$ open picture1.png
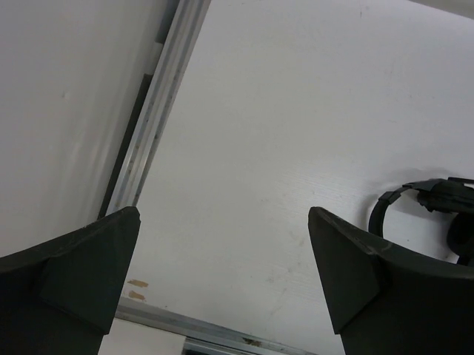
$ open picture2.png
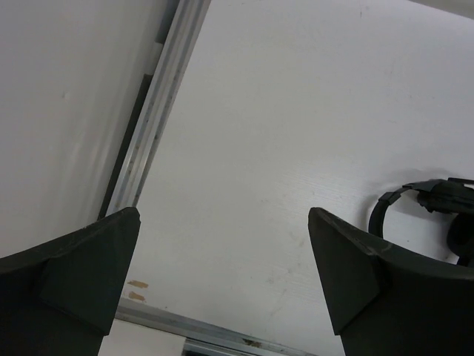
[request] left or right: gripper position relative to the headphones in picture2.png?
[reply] left
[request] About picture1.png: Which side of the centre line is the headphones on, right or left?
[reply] right
